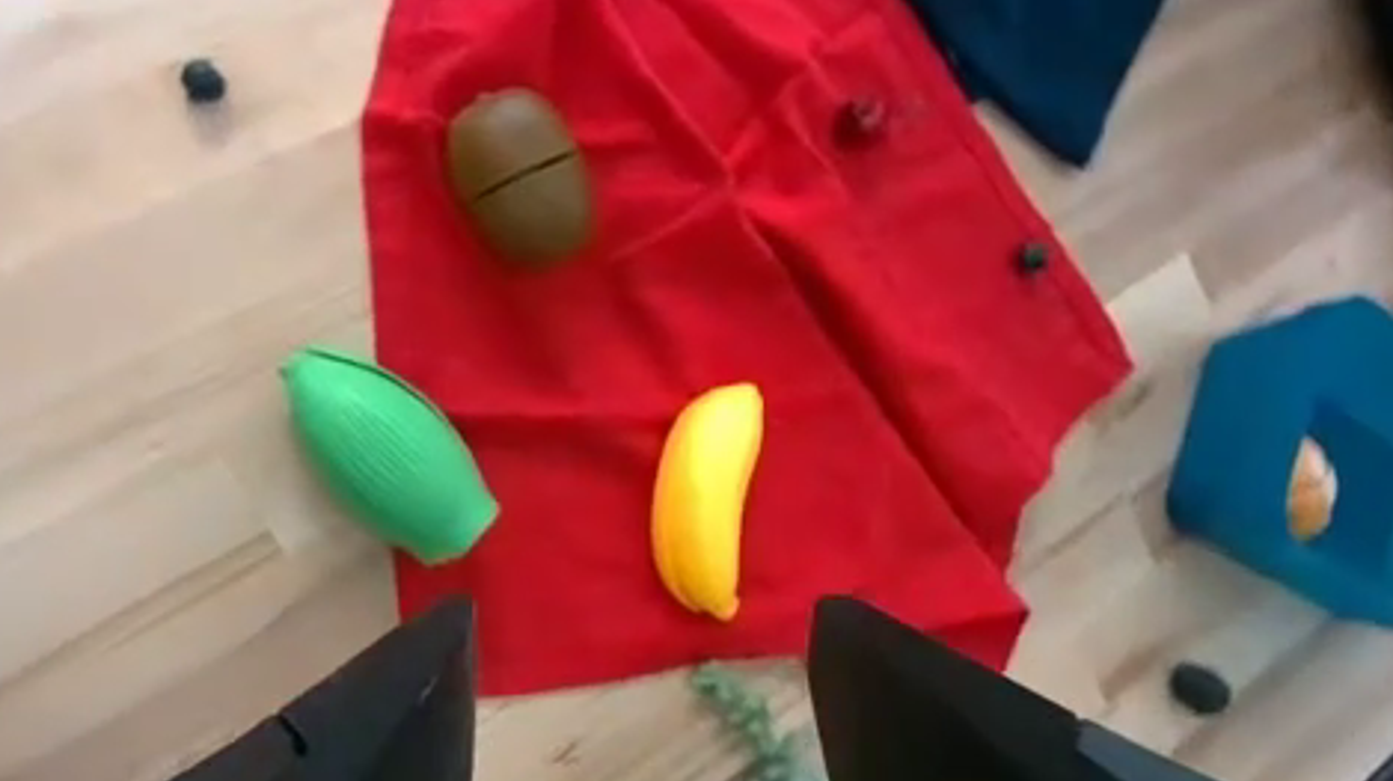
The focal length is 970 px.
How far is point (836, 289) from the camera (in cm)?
41.5
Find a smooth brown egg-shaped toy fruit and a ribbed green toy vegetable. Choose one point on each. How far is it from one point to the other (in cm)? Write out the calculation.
Smooth brown egg-shaped toy fruit: pixel (518, 167), depth ≈ 34.6 cm
Ribbed green toy vegetable: pixel (384, 449), depth ≈ 33.1 cm
Gap across the image ≈ 11.1 cm
Depth gap = 34.6 - 33.1 = 1.5 cm
Distance = √(gap across the image² + depth gap²) = √(11.1² + 1.5²) = 11.2 cm
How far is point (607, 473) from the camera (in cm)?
39.7
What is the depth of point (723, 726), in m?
0.416
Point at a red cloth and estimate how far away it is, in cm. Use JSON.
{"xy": [800, 271], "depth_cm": 41.6}
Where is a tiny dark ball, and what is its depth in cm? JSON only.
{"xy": [200, 78], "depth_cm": 34.8}
